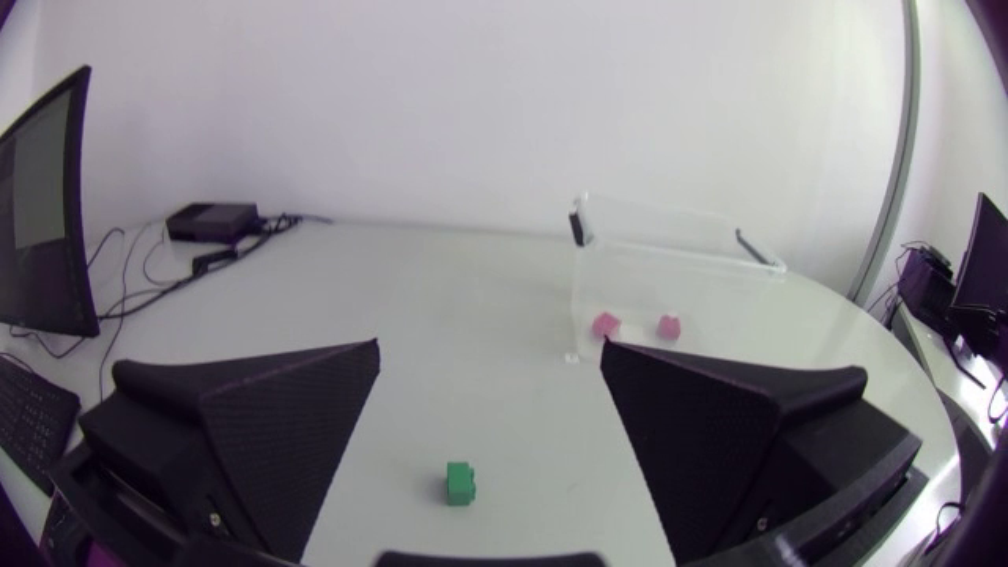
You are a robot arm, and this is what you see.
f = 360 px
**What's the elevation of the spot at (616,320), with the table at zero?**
7.3 centimeters

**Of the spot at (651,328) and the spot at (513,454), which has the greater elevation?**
the spot at (651,328)

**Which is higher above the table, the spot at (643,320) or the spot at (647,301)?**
the spot at (647,301)

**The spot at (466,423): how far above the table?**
0.0 centimeters

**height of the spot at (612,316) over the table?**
7.9 centimeters

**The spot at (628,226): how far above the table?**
13.9 centimeters

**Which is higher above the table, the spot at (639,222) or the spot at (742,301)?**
the spot at (639,222)

